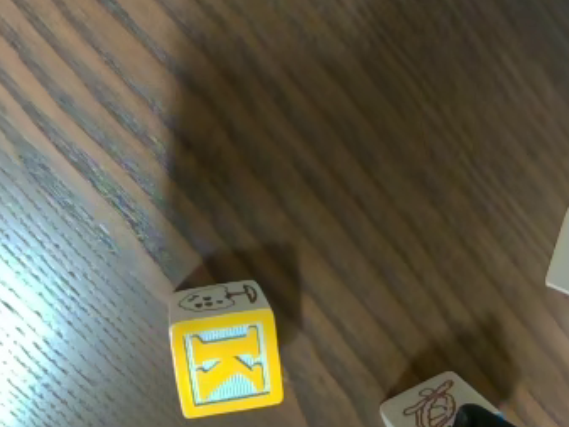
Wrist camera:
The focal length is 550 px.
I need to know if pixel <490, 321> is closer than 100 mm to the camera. No
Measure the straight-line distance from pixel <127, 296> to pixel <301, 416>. Approximately 75 mm
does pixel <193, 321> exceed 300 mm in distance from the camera No
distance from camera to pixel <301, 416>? Approximately 193 mm
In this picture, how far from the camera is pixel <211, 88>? Approximately 170 mm
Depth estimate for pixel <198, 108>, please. Approximately 170 mm
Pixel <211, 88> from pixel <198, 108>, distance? Approximately 7 mm
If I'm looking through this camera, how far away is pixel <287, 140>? Approximately 177 mm
